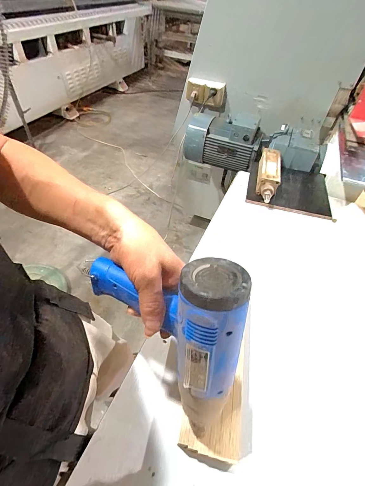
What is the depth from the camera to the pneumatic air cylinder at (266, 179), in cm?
85.8
